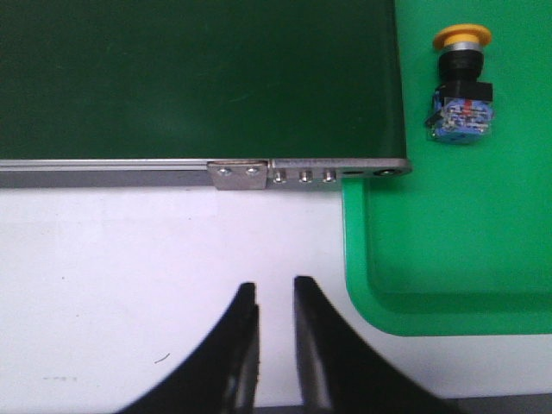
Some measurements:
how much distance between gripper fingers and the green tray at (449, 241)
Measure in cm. 21.6cm
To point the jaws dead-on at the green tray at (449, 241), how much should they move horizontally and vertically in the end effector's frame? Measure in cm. right: 11.8cm, down: 6.2cm
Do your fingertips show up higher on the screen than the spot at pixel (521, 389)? yes
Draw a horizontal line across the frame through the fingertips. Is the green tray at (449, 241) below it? no
